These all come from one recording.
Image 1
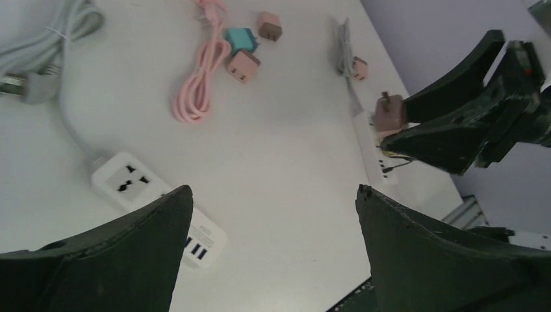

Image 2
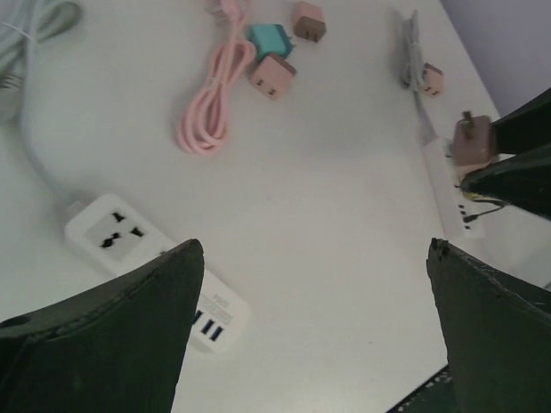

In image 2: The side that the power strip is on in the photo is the right.
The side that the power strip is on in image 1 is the right.
